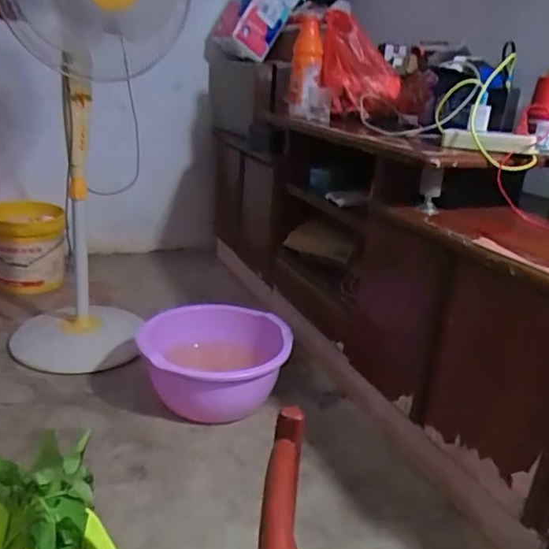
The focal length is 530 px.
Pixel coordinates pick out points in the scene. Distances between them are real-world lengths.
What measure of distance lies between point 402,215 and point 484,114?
10.46 inches

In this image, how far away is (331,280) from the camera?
4.994 ft

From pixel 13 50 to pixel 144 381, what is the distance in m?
0.982

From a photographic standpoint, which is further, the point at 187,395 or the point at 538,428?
the point at 187,395

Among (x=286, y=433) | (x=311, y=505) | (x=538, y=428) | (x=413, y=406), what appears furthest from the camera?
(x=413, y=406)

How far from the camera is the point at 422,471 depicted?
1117 mm

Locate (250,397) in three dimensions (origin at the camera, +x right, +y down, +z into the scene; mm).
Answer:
(-56, 282, 1215)

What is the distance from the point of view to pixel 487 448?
3.147ft

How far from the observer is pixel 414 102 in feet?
4.881

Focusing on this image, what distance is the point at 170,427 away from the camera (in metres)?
1.245

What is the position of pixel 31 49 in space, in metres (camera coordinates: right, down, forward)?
(-0.548, -0.508, 1.199)

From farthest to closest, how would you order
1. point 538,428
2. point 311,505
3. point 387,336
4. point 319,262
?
point 319,262 → point 387,336 → point 311,505 → point 538,428

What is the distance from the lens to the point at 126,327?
63.77 inches

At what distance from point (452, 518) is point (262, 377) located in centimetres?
48.1

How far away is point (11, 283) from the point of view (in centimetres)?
184.5

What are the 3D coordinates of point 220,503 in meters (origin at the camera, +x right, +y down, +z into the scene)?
(-0.108, 0.460, 1.061)

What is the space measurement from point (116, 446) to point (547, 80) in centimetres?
125.7

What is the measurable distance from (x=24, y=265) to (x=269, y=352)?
2.973 feet

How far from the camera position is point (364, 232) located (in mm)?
1291

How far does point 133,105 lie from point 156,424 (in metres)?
0.860

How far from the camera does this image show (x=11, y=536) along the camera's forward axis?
75.2cm

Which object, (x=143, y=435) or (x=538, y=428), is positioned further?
(x=143, y=435)

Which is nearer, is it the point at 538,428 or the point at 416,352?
the point at 538,428
